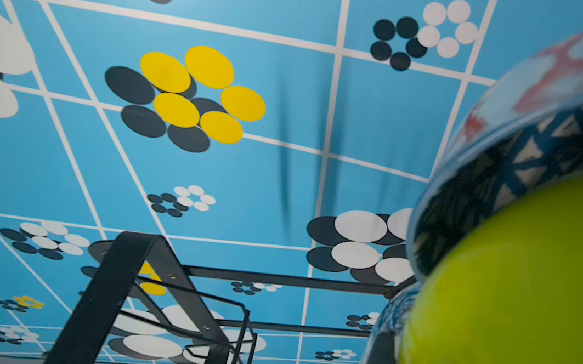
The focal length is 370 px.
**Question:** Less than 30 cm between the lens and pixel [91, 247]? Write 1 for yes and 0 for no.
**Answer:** 0

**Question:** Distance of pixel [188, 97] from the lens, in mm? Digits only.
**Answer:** 304

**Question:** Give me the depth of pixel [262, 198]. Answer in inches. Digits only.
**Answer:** 15.1

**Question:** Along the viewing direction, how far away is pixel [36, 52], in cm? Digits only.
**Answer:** 30.5

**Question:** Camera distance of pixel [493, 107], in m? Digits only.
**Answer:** 0.061

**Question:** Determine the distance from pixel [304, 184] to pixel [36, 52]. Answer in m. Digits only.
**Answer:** 0.210

